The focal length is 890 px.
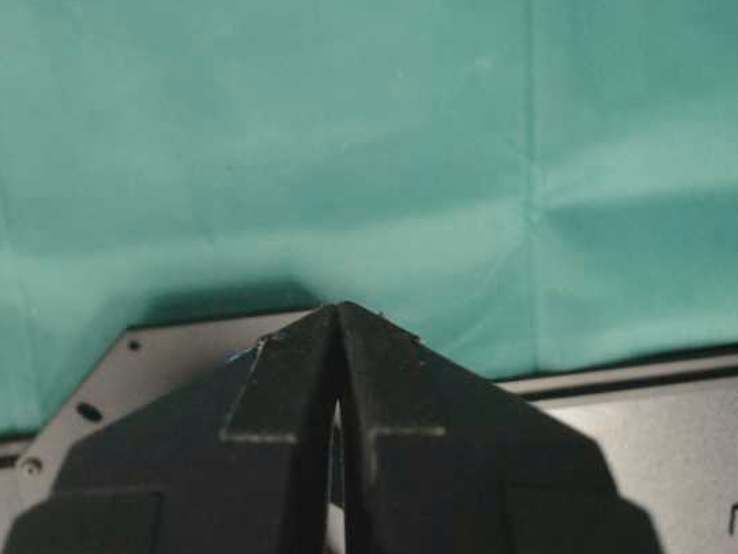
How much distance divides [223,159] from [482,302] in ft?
0.470

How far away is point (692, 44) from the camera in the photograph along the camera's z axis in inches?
15.93

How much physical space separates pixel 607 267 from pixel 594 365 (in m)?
0.055

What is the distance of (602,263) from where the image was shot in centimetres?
43.7

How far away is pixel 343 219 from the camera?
16.15 inches

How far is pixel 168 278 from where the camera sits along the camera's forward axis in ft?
1.338

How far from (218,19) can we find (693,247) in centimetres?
25.2

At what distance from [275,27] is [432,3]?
6.8 centimetres

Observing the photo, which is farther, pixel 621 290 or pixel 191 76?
pixel 621 290

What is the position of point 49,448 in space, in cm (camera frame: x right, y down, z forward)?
(-15.2, 8.2, 41.5)

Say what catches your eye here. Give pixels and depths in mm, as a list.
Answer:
- black plate [671,451]: 486 mm

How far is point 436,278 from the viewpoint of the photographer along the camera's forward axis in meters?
0.427

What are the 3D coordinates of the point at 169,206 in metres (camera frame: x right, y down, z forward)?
(-0.090, -0.032, 0.396)

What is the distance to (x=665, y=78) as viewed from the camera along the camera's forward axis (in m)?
0.408

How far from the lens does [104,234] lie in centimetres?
39.6

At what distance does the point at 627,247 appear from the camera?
1.430 ft
